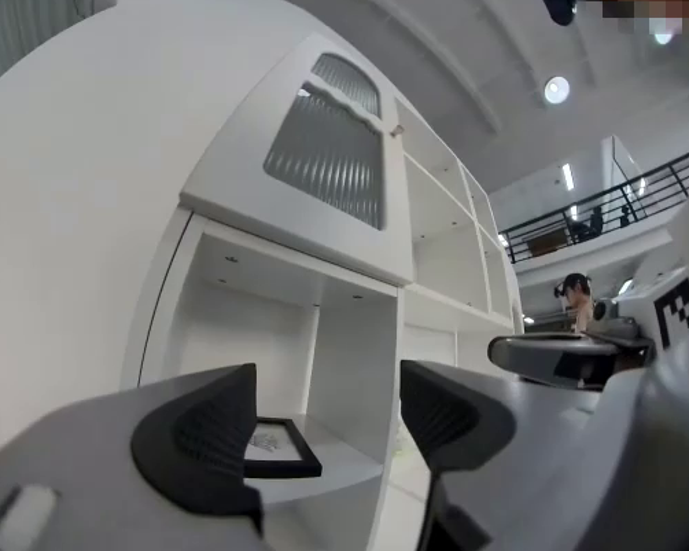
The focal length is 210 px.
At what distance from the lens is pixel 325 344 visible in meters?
0.395

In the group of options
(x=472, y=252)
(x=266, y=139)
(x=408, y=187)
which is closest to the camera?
(x=266, y=139)

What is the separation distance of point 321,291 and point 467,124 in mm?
4897

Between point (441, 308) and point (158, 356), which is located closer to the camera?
point (158, 356)

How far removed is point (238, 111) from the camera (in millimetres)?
183

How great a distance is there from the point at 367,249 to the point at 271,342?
291 mm

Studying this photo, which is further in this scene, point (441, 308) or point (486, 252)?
point (486, 252)

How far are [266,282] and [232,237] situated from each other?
4.81 inches

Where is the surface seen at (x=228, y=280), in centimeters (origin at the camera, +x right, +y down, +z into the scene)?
(-18.6, 1.0, 30.5)

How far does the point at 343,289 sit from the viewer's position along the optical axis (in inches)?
10.84

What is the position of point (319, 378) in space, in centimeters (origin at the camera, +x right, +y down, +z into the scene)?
(-4.8, 20.1, 38.0)

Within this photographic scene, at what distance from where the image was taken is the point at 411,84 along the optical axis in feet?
9.188

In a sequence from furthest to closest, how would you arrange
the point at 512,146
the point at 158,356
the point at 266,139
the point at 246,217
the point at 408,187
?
the point at 512,146
the point at 408,187
the point at 266,139
the point at 246,217
the point at 158,356

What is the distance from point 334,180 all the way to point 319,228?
83mm

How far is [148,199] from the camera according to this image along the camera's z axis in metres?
0.296

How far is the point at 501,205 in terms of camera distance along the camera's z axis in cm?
456.9

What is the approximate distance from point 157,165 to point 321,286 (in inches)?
17.45

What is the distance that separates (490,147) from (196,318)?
548.5cm

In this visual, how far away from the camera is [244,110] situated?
0.618 feet

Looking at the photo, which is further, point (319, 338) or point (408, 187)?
point (408, 187)

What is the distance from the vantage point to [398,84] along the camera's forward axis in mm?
2859

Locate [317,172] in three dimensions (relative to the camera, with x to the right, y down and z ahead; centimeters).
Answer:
(-3.2, -12.7, 23.7)

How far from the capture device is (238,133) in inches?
7.02
